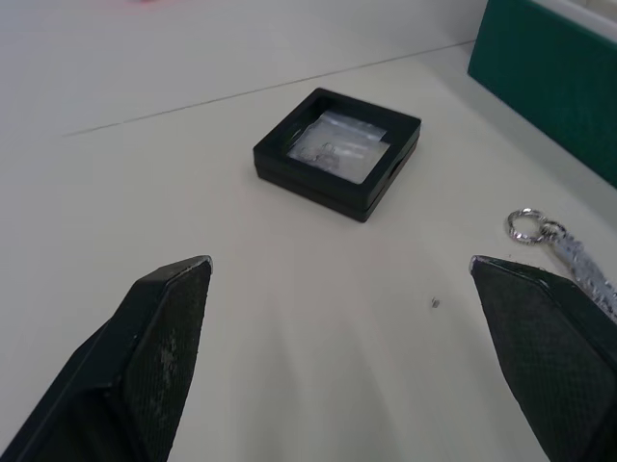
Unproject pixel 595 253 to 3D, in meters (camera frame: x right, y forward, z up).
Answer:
(0.131, 0.172, -0.010)

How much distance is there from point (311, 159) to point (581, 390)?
0.557 feet

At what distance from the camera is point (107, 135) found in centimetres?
24.8

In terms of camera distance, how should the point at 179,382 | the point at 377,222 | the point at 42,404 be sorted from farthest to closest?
the point at 377,222 > the point at 179,382 > the point at 42,404

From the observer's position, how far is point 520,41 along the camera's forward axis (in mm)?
218

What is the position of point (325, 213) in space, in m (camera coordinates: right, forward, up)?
(0.009, 0.197, 0.009)

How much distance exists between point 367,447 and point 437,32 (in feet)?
1.003

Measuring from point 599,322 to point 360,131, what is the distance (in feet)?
0.582

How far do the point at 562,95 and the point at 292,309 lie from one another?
184 mm

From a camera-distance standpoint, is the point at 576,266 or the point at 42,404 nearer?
the point at 42,404

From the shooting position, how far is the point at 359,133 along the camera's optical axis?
0.733ft

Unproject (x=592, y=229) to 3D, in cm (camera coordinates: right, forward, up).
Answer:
(13.6, 18.0, 0.1)

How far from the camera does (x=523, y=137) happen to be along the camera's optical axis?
0.224 metres

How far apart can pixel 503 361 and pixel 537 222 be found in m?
0.126

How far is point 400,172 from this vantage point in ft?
0.697

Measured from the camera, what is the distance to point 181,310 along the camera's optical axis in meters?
0.079

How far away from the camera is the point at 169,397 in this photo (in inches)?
2.79

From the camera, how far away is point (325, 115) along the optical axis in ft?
0.759

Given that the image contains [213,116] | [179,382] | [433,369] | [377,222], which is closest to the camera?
[179,382]

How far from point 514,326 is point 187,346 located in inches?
2.76

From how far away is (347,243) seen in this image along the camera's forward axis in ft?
0.606

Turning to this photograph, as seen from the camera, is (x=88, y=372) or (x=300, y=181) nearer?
(x=88, y=372)

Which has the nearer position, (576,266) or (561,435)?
(561,435)
